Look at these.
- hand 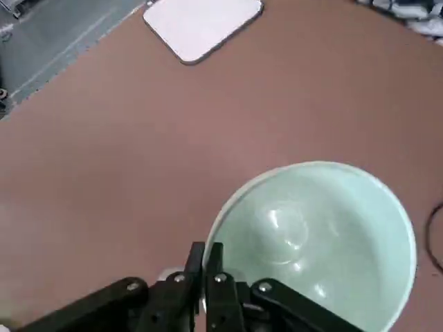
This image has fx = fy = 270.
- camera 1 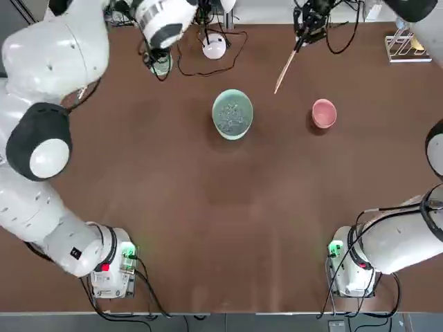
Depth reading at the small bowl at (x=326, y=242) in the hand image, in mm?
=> 175 millimeters
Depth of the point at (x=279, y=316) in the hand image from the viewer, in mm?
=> 94 millimeters
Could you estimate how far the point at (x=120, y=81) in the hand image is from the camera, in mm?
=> 702 millimeters
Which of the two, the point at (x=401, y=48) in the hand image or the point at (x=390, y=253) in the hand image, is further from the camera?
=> the point at (x=401, y=48) in the hand image
